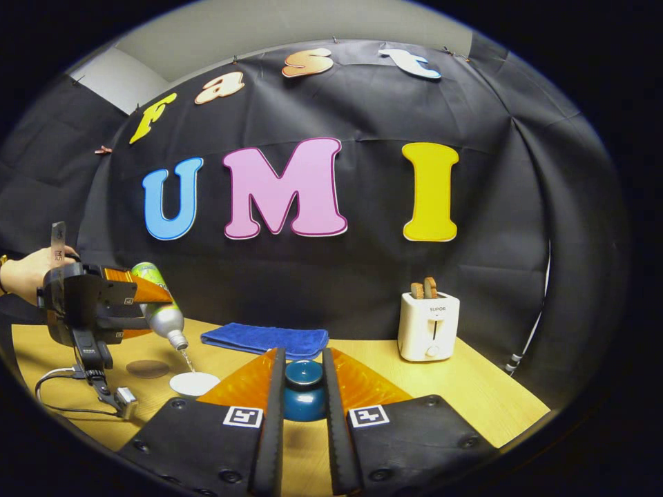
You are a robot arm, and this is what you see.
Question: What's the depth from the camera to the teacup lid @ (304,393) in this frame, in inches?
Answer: It's about 3.6in away.

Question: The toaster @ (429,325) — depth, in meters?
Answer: Depth: 0.394m.

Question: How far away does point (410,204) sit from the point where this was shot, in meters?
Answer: 0.541m.

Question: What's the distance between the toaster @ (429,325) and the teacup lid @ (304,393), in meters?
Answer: I get 0.382m.

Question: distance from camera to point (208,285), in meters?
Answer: Estimated at 0.671m.

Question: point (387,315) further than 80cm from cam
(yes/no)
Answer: no

